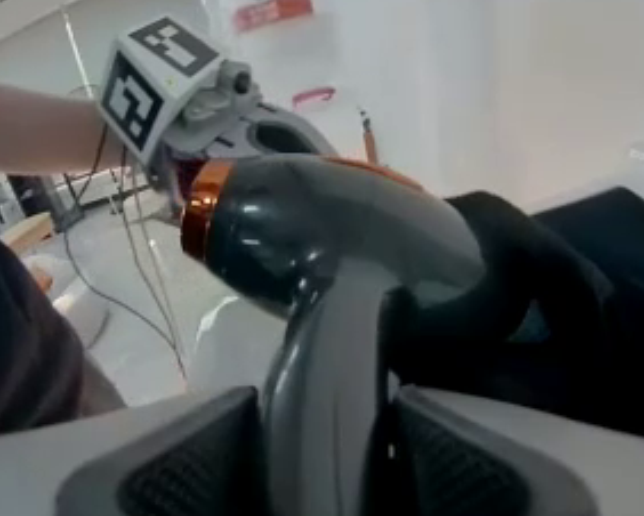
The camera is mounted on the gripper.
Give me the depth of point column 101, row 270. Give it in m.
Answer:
2.161 meters or so.
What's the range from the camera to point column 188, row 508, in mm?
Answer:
Maybe 77 millimeters.
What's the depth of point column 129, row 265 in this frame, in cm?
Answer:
About 219.4 centimeters.
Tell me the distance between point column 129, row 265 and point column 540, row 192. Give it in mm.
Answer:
Approximately 2381 millimeters.
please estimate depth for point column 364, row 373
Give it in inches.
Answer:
About 4.0 inches.
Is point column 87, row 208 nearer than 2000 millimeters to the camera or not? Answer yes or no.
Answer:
No.
